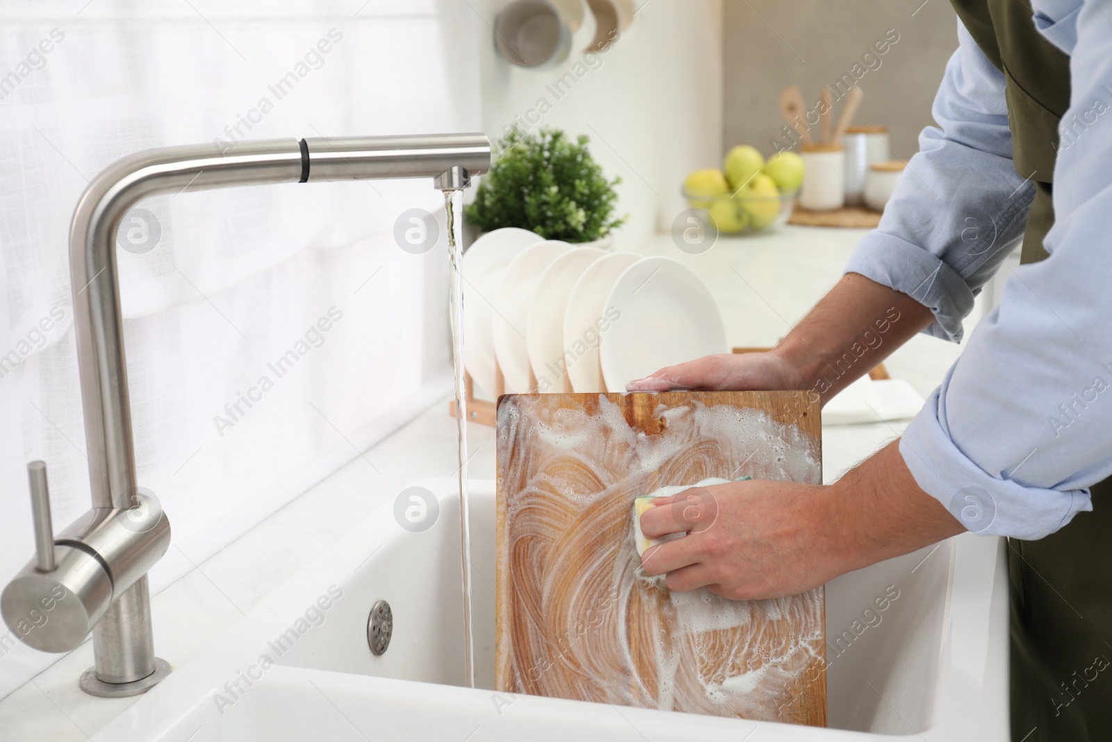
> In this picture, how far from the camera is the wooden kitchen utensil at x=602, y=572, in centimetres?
103.2 centimetres
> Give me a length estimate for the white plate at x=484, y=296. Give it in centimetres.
17.8 centimetres
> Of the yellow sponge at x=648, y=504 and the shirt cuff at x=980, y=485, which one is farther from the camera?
the yellow sponge
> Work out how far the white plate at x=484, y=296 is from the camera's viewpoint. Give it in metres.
1.595 metres
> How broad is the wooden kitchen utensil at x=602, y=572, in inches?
10.5 inches
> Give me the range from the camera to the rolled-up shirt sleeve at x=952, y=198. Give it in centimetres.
115.5 centimetres
